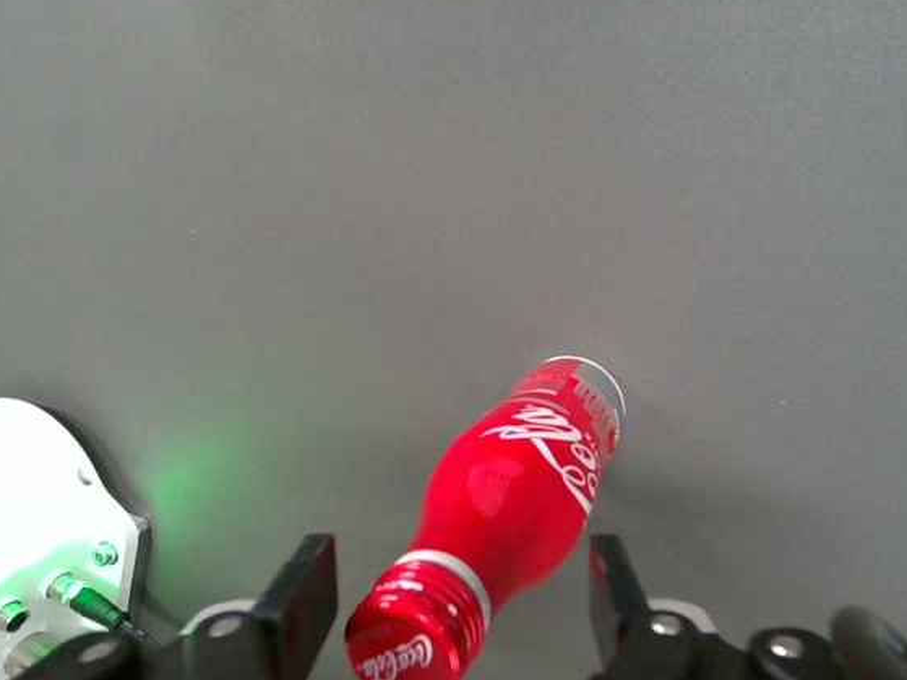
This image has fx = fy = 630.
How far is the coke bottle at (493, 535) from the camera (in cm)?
17.3
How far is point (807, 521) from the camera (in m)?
0.28
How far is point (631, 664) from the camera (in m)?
0.09
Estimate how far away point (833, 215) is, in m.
0.25
